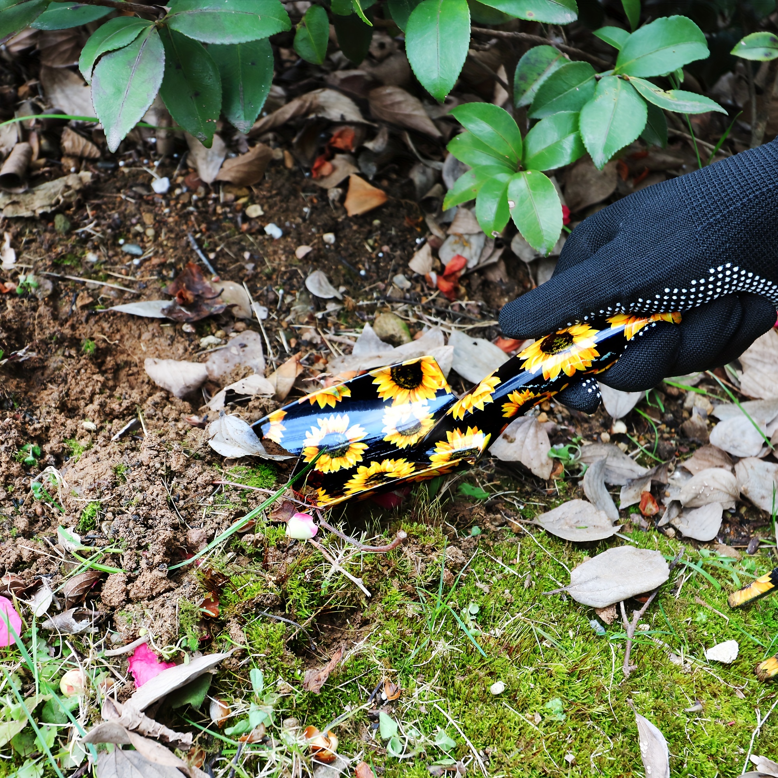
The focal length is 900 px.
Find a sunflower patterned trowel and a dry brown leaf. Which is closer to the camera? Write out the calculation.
Sunflower patterned trowel: at (430, 413), depth: about 58.6 cm
Dry brown leaf: at (311, 108), depth: about 67.1 cm
Depths: 58.6 < 67.1
Closer: sunflower patterned trowel
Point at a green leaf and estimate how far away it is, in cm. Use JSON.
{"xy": [127, 84], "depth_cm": 49.3}
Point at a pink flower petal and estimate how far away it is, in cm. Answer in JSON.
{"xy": [146, 665], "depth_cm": 47.4}
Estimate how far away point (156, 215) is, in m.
0.648
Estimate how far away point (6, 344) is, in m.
0.571
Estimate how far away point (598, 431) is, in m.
0.634
